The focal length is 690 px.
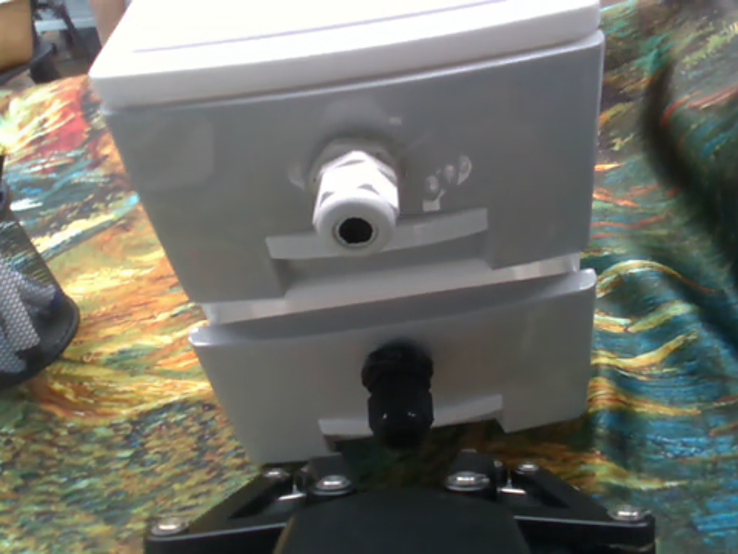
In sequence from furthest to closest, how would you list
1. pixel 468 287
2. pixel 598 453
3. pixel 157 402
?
pixel 157 402, pixel 598 453, pixel 468 287

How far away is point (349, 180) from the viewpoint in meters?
0.221

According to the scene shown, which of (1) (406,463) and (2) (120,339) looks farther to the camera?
(2) (120,339)

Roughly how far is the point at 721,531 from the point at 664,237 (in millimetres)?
198

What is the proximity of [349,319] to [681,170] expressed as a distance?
27.0cm

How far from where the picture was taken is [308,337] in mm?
289

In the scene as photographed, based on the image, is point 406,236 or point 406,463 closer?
point 406,236

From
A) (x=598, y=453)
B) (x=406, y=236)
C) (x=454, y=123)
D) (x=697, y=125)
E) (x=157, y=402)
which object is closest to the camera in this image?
(x=454, y=123)

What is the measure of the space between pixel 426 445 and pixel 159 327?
0.192 m

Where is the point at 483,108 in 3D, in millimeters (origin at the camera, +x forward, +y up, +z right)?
(235, 57, 37)

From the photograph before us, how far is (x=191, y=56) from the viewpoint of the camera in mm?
233

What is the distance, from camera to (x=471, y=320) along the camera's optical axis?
0.943ft

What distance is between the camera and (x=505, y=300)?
0.286 m

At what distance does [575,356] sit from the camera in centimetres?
31.2

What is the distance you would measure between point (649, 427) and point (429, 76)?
0.216 metres

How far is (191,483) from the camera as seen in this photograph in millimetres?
351

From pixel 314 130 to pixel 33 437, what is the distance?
0.859 ft

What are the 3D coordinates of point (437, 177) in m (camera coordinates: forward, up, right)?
(0.251, 0.035, 0.023)

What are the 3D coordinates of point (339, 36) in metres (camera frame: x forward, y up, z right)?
(0.230, 0.079, -0.011)

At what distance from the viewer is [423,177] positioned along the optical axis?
25.0cm

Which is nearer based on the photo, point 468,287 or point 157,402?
point 468,287

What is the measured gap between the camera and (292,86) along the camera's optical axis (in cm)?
23.2

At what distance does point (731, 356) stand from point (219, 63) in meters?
0.292
